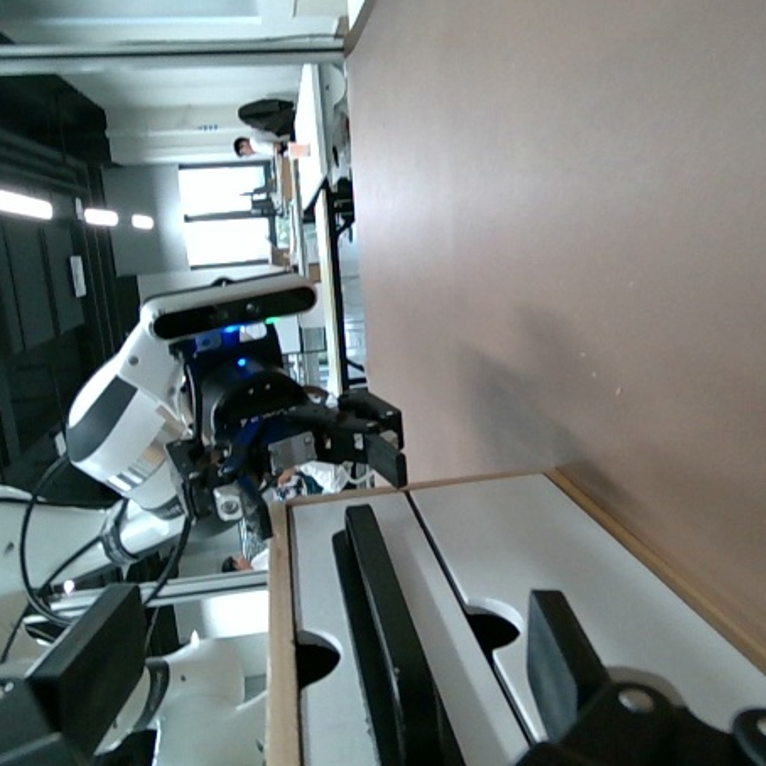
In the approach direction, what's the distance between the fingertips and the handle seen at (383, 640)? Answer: approximately 0.066 m
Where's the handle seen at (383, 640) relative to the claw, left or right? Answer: right
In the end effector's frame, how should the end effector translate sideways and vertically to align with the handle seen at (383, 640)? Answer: right 0.011 m, then down 0.048 m
